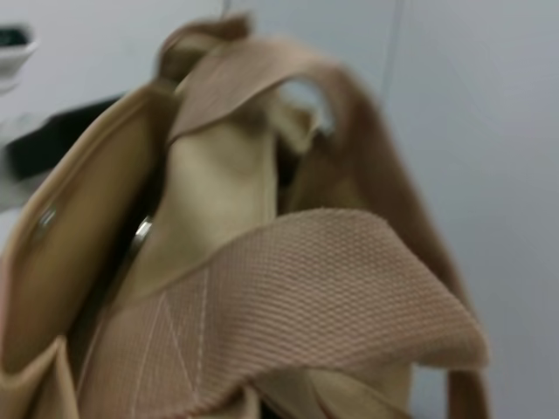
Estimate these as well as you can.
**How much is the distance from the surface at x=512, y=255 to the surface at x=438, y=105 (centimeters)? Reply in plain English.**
Measured in 3D, the distance from the surface at x=512, y=255 to the surface at x=438, y=105 is 19.4 cm.

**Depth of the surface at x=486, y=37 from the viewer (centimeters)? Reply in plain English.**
Measured from the camera, the surface at x=486, y=37 is 59.2 cm away.

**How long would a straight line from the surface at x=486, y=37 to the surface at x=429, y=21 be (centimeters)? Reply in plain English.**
The Euclidean distance from the surface at x=486, y=37 to the surface at x=429, y=21 measures 8.0 cm.

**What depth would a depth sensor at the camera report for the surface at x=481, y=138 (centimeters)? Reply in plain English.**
The depth of the surface at x=481, y=138 is 59.3 cm.

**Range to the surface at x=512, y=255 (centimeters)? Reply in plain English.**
The scene depth at the surface at x=512, y=255 is 56.5 cm.

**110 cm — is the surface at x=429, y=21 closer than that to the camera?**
Yes.

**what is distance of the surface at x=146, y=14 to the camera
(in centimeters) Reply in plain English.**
The distance from the camera to the surface at x=146, y=14 is 77.0 cm.

